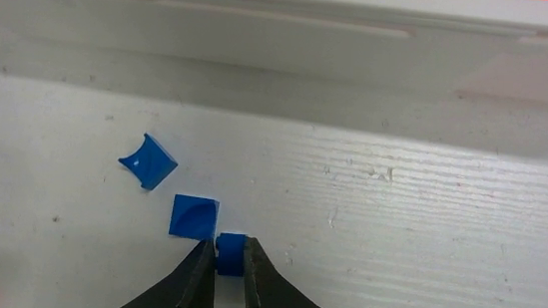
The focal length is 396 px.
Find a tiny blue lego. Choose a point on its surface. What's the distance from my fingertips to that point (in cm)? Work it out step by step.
Where the fingertips would meet: at (229, 247), depth ≈ 14.9 cm
Tiny blue lego: at (229, 251), depth ≈ 15.1 cm
Ahead = object depth - fingertip depth = 15.1 - 14.9 = 0.2 cm
Right of the fingertips ≈ 0.0 cm
Down from the fingertips ≈ 0.1 cm
Straight-line distance = sqrt(ahead^2 + right^2 + down^2) = sqrt(0.2^2 + 0.0^2 + 0.1^2) = 0.2 cm
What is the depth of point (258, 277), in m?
0.102
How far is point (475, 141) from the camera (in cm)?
14.6
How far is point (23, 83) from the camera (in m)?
0.175
